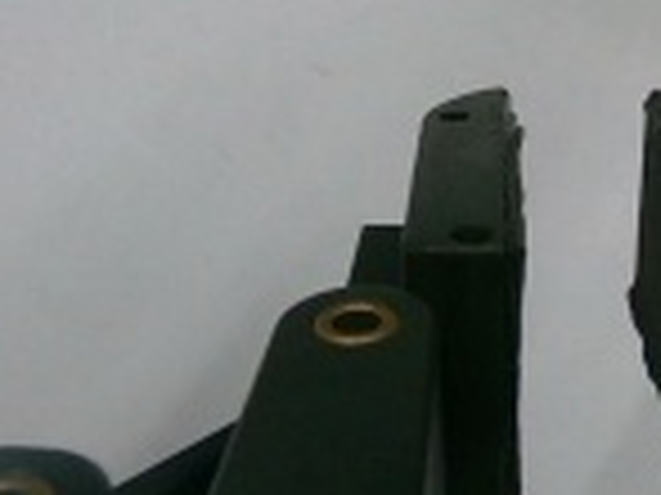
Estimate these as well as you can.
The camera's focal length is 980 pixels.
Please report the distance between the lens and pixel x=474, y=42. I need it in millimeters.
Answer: 188
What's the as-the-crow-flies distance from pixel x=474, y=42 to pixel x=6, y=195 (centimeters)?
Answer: 8.8
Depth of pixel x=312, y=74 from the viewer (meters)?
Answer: 0.187
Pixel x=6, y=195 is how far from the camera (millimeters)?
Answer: 180
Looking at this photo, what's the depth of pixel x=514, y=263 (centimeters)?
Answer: 8.3
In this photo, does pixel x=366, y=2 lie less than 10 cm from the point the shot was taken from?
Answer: No.
